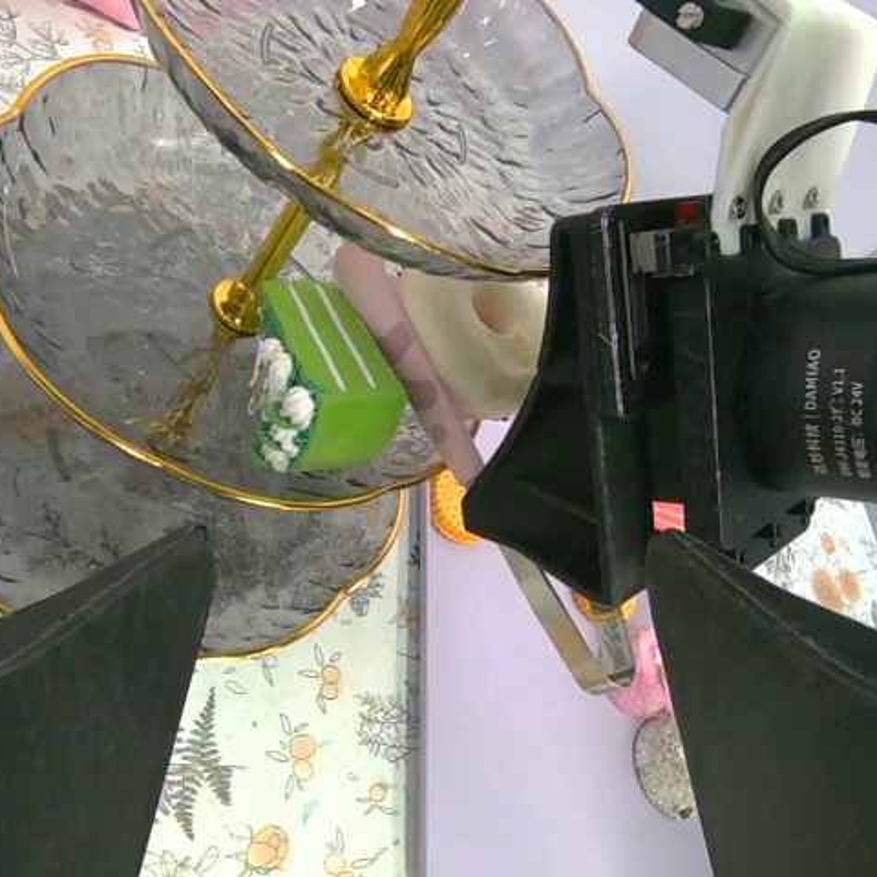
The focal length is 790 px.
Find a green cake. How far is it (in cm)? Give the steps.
Position in the image: (329, 401)
Edge pixels: (254, 375), (393, 375)
Size in the image = 393 - 254 = 139 px
Real size ≈ 4.6 cm
Distance = focal length × real size / size in the image = 790 × 4.6 / 139 = 26.1 cm
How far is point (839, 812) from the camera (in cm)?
7.9
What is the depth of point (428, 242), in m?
0.200
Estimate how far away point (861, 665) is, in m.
0.083
